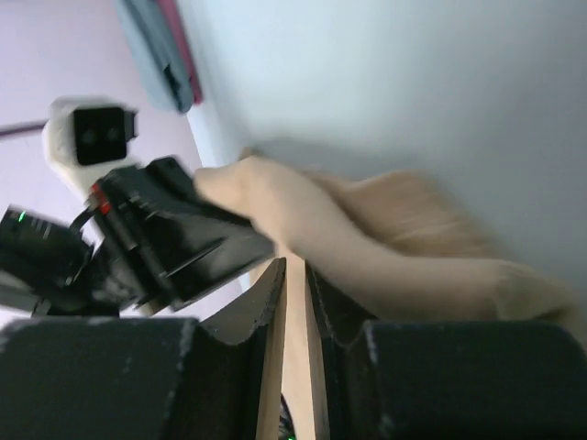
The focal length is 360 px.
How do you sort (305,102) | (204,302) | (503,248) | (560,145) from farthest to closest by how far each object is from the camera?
(204,302) → (305,102) → (503,248) → (560,145)

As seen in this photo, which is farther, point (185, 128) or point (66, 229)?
point (185, 128)

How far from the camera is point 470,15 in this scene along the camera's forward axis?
0.219ft

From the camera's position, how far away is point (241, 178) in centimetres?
18.3

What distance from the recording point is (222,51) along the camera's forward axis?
249 millimetres

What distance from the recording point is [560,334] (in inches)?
1.47

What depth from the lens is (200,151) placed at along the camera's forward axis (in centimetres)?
55.6

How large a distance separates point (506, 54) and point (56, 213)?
74.3cm

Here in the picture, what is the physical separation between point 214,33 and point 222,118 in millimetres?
84

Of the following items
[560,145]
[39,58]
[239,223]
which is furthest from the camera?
[39,58]

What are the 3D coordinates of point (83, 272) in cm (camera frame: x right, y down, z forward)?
(-17.8, 4.2, 29.6)

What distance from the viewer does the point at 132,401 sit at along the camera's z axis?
0.035m

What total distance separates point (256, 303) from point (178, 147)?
63.9cm

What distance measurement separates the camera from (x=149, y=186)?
0.765 feet

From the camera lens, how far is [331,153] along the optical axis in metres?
0.143

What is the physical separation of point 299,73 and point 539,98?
0.102 metres

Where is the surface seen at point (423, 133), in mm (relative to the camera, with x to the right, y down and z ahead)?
(31, -22, 89)

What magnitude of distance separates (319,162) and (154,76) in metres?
0.285

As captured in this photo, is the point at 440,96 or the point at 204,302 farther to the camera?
the point at 204,302

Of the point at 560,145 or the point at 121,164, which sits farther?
the point at 121,164

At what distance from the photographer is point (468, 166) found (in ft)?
0.263

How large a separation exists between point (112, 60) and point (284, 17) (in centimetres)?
58.4

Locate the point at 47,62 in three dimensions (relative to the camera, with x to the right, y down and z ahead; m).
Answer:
(-0.401, -0.255, 0.567)
